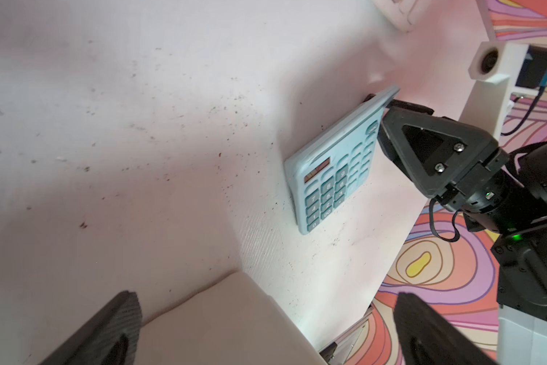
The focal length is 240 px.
- gripper advance to level with the calculator located at column 326, row 170: 14.5 centimeters.
